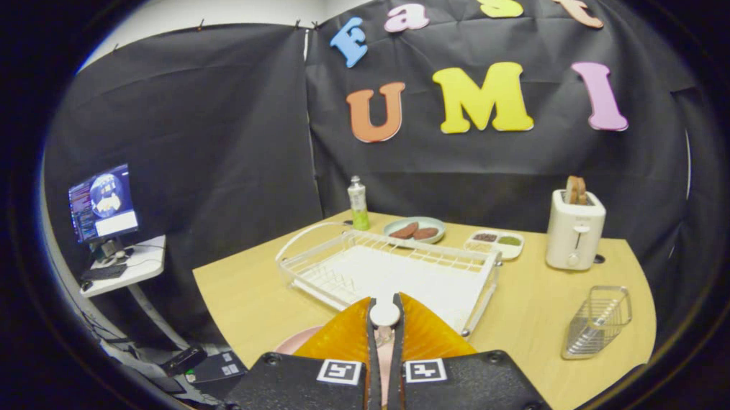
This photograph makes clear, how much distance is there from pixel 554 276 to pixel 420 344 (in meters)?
0.510

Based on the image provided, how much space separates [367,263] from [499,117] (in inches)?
27.96

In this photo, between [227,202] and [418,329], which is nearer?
[418,329]

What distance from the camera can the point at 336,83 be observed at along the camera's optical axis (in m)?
1.047

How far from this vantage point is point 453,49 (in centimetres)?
67.4

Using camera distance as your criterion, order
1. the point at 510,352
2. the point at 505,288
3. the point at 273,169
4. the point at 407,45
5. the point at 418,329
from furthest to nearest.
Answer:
the point at 273,169
the point at 407,45
the point at 505,288
the point at 510,352
the point at 418,329

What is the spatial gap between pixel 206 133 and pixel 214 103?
15.9 centimetres

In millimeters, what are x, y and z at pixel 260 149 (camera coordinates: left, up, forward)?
(494, 292, 978)

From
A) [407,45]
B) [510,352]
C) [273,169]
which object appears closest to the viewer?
[510,352]

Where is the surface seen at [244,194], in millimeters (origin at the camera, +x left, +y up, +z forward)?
(549, 54, 951)

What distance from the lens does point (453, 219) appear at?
873 millimetres

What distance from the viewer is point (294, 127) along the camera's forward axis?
1.084m

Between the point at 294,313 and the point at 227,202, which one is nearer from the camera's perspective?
the point at 294,313

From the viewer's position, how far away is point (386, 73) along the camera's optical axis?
34.74 inches

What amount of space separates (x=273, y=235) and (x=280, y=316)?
759 millimetres

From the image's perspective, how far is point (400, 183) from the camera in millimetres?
989

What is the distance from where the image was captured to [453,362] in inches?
2.33

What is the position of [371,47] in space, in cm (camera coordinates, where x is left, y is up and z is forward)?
(-0.6, 88.8, 87.9)

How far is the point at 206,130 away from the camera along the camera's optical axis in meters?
0.770

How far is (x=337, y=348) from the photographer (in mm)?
82

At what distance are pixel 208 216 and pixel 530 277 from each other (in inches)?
45.20

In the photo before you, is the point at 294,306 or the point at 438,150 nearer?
the point at 294,306

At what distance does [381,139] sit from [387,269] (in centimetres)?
70.0
